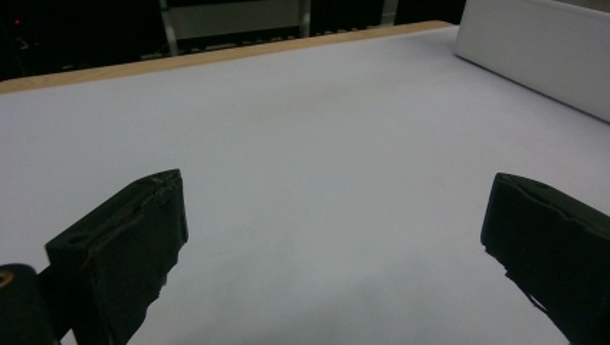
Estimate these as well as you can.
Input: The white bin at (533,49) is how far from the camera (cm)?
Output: About 36.5 centimetres
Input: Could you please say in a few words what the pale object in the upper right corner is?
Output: A white bin or box
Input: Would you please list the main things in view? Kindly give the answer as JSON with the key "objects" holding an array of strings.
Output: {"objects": ["white tabletop with a wooden edge", "two dark gripper fingers", "white bin or box"]}
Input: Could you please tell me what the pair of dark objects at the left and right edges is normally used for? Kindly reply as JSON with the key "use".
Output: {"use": "gripping and holding objects"}
